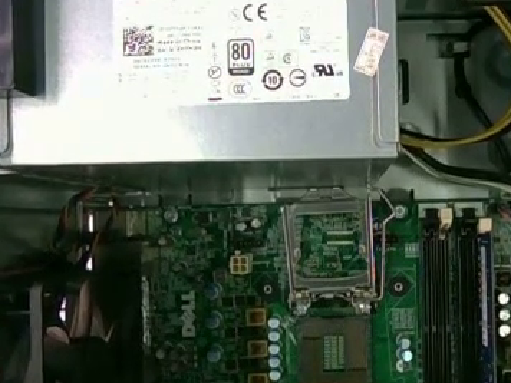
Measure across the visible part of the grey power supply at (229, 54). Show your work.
Actual size ≈ 11.6 cm
Opposite edges: (45, 59), (394, 50)
Size in the image = √((394 - 45)² + (59 - 50)²) = 349 px
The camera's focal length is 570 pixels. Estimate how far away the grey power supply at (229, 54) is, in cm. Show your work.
Distance = focal length × actual size / size in the image = 570 × 11.6 / 349 = 18.9 cm
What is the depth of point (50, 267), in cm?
23.7
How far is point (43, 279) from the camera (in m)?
0.201
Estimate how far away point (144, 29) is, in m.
0.188
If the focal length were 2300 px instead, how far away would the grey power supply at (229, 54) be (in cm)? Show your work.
Distance = focal length × actual size / size in the image = 2300 × 11.6 / 349 = 76.4 cm
